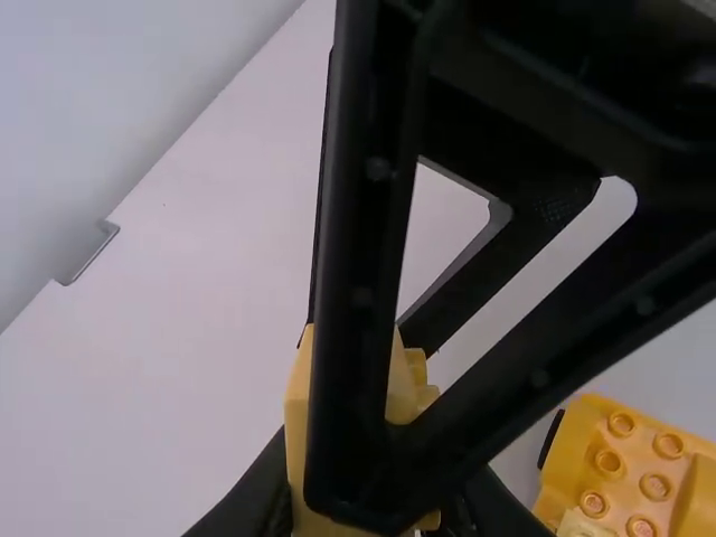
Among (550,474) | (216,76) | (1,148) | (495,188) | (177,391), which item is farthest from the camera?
(216,76)

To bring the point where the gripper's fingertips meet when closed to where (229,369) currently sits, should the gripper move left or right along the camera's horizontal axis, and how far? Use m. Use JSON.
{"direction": "left", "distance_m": 0.084}

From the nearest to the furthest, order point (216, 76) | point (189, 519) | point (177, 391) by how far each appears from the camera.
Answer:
point (189, 519) < point (177, 391) < point (216, 76)

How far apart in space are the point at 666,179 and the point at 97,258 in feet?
1.355

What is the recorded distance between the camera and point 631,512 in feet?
0.504

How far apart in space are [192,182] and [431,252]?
237 mm

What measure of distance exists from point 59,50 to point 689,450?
48.7 centimetres

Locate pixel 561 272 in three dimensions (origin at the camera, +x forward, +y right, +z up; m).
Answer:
(0.232, 0.103, 0.000)

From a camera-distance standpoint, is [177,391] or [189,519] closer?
[189,519]

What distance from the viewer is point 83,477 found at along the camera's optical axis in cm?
25.5

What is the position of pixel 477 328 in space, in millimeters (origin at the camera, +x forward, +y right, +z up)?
(231, 58, -29)

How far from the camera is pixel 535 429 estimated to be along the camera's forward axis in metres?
0.196

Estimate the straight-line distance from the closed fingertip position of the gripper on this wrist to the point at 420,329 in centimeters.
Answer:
2.5

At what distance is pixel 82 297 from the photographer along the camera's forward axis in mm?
348

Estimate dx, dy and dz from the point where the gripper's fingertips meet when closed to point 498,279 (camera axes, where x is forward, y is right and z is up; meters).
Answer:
(0.005, 0.029, 0.033)

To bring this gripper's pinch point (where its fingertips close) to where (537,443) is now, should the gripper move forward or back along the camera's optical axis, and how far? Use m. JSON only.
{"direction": "forward", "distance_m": 0.097}

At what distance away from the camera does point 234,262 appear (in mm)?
314

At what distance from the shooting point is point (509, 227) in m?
0.098

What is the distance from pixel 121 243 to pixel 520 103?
394 mm

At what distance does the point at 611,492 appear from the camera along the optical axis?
0.520 ft

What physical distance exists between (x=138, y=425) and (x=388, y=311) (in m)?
0.270

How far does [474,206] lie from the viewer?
0.274 metres

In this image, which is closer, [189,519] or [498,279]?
[498,279]

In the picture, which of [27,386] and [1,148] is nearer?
[27,386]

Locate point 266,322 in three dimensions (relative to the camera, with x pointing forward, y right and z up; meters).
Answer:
(0.276, -0.064, -0.032)

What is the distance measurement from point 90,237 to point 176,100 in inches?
6.42

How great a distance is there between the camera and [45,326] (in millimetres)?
342
